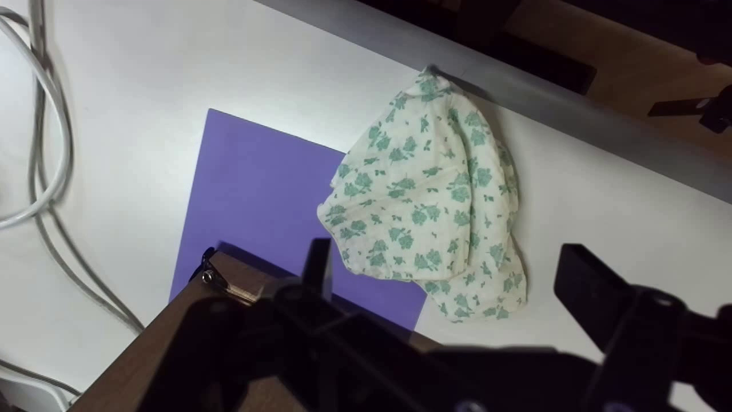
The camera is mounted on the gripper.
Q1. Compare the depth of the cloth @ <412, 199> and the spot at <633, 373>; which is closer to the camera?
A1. The closer one is the spot at <633, 373>.

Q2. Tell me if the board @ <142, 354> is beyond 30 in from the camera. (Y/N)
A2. N.

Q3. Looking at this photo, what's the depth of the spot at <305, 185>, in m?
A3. Maybe 0.411 m.

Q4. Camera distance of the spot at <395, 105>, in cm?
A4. Roughly 36.0 cm.

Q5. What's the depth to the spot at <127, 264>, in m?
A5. It's 0.464 m away.

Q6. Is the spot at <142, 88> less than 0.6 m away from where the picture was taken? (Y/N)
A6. Y.

